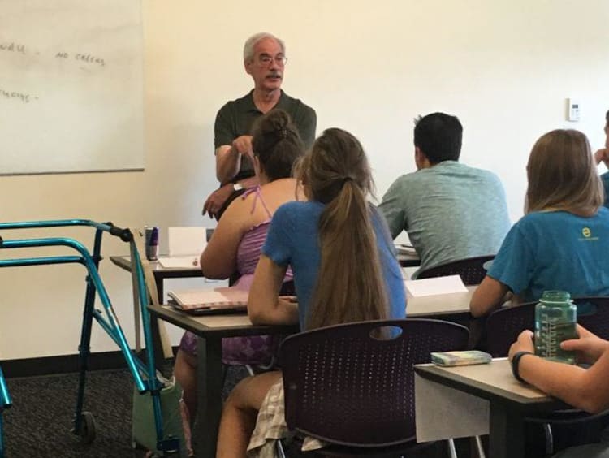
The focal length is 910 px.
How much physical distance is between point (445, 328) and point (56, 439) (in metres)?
1.95

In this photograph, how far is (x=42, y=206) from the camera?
14.7 feet

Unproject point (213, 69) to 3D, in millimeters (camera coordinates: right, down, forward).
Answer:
(-474, -836, 4766)

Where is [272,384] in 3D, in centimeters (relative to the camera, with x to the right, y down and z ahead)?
(-9, 43, 251)

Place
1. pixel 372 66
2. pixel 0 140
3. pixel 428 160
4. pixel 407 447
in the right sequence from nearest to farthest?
pixel 407 447, pixel 428 160, pixel 0 140, pixel 372 66

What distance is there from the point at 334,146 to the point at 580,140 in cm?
70

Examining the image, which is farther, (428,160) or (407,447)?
(428,160)

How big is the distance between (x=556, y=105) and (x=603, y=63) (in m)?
0.42

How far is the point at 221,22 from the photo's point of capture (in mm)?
4762

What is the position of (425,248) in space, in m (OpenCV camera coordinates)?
(0.46, 0.07, 3.44)

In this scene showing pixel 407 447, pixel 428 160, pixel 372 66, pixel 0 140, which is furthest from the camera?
pixel 372 66

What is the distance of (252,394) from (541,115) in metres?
3.60

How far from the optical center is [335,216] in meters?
2.31

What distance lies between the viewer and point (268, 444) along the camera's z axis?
7.64 ft

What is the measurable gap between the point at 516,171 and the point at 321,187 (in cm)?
337

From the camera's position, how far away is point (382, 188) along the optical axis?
17.1 ft

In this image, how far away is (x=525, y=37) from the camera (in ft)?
17.9

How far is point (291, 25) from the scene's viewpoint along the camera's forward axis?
4918 mm

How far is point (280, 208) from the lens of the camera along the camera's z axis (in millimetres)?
2363

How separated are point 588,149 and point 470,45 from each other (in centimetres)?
293

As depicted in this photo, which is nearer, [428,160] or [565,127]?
[428,160]

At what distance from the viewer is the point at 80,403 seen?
11.6 ft

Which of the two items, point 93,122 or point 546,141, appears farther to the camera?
point 93,122
